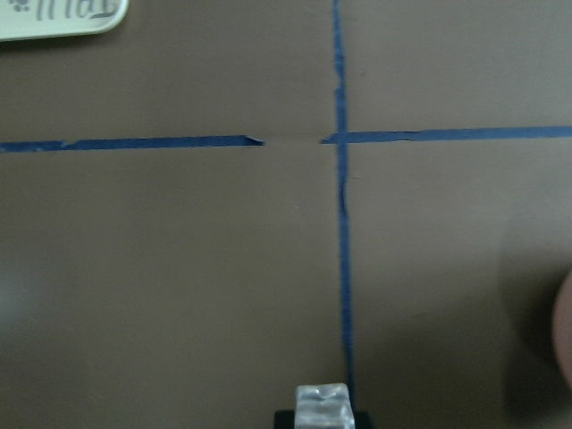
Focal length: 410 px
What is the distance between the camera and the spot at (275, 388)?
Approx. 16.2 in.
What is the distance between the camera and the spot at (177, 193)?
Approx. 15.8 in.
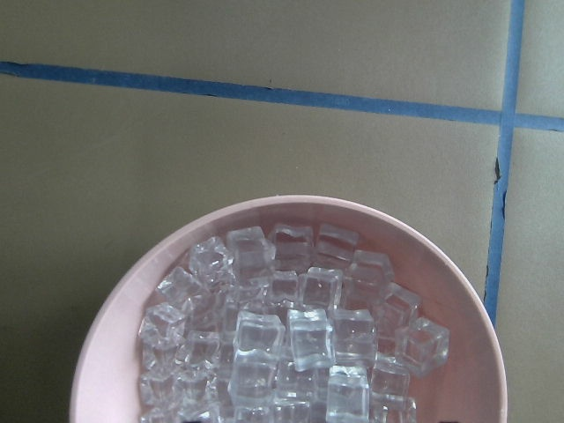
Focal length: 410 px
What is the distance between the camera and the spot at (394, 129)?
Approx. 11.4 in.
What is the distance between the camera and the spot at (50, 248)?
Approx. 10.8 in.
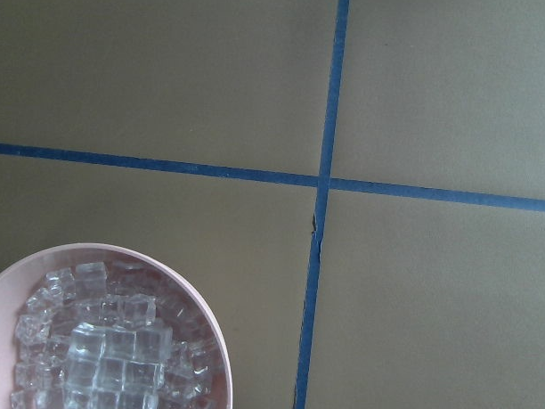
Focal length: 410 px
What is the distance between the camera and the spot at (86, 280)?
Approx. 12.9 in.
What is the distance between the camera and the spot at (121, 306)?
Approx. 12.8 in.
